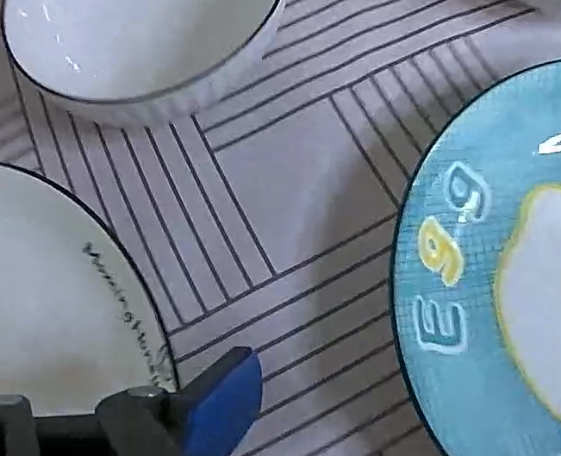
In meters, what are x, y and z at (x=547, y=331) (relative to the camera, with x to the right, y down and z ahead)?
(0.102, 0.041, 0.232)

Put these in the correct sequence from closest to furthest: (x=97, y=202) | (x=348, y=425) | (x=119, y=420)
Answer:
1. (x=119, y=420)
2. (x=348, y=425)
3. (x=97, y=202)

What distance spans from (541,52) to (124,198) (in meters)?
0.20

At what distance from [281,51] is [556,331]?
170 mm

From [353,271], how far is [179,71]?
0.393ft

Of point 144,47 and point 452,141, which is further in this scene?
point 144,47

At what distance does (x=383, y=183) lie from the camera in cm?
26.1

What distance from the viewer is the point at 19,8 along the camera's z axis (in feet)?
0.81

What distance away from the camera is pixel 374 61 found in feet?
0.92

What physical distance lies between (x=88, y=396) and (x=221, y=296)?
0.07 meters

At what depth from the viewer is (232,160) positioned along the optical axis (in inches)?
10.62

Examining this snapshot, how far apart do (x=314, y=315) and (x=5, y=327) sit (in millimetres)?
130

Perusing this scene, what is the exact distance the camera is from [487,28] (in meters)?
0.28

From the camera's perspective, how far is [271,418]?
0.23 meters

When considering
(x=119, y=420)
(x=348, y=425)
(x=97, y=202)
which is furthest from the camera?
(x=97, y=202)

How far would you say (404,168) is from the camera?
0.26 m

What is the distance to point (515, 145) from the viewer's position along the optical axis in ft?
0.80

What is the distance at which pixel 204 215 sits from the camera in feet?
0.86

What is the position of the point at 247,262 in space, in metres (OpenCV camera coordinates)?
(-0.013, 0.013, 0.254)

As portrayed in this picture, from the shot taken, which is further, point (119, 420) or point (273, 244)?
point (273, 244)

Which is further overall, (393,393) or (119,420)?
(393,393)

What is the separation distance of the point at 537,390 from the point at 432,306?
0.05 meters

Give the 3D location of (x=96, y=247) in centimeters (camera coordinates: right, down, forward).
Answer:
(-7.2, 0.8, 24.5)
